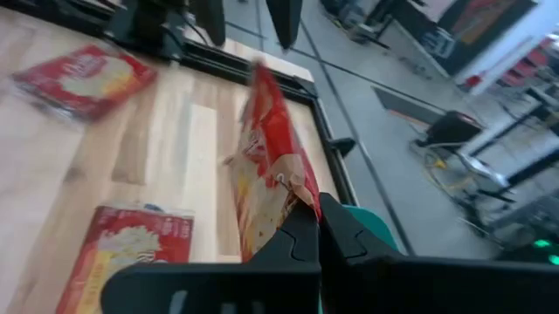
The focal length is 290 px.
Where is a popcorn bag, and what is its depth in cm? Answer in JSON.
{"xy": [82, 83], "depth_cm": 38.7}
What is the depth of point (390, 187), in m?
2.303
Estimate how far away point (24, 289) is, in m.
0.241
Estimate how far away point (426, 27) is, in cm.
477.8
